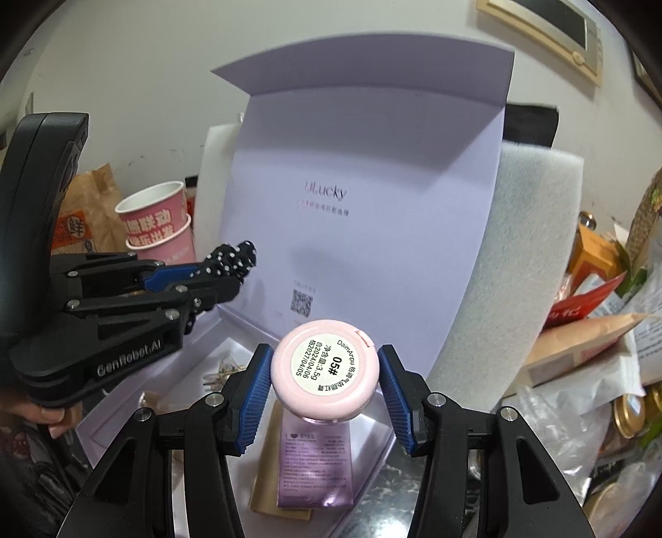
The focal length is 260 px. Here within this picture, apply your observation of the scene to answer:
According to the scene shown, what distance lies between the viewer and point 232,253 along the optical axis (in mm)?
168

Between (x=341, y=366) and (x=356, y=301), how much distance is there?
0.09 m

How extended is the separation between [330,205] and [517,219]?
0.13 metres

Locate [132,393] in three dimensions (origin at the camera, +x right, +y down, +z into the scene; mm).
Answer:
(-196, 111, 183)

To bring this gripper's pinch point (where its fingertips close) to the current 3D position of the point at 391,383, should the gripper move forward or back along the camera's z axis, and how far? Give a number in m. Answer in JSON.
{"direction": "back", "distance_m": 0.041}

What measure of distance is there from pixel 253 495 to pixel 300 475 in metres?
0.04

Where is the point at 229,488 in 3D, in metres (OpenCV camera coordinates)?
(-0.024, 0.052, 0.045)

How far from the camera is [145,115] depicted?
408 millimetres

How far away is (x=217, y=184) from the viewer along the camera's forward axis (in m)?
0.24

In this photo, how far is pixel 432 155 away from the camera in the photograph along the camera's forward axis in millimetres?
138

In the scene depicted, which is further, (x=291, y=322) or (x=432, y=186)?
(x=291, y=322)

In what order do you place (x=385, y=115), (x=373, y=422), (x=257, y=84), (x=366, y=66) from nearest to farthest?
(x=366, y=66) < (x=385, y=115) < (x=257, y=84) < (x=373, y=422)

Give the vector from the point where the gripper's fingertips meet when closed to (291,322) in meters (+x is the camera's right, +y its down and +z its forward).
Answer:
(-0.032, -0.002, 0.087)

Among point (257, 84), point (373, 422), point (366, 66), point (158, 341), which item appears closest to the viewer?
point (158, 341)

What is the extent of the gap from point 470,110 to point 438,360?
0.17m

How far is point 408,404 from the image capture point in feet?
0.23

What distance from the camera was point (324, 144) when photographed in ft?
0.56

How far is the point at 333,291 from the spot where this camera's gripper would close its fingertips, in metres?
0.07

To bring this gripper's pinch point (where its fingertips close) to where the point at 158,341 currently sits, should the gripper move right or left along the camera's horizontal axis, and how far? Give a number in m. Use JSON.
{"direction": "left", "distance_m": 0.074}

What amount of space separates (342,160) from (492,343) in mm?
163

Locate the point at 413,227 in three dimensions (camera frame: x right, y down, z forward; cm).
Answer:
(5.5, -3.5, 15.3)

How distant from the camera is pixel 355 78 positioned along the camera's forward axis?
5.50 inches

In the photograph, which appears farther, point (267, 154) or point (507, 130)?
point (267, 154)

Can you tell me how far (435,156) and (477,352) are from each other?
13.1 centimetres

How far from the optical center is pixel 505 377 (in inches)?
5.23

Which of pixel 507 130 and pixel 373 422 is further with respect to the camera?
pixel 373 422

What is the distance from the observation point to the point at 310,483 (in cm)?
13.0
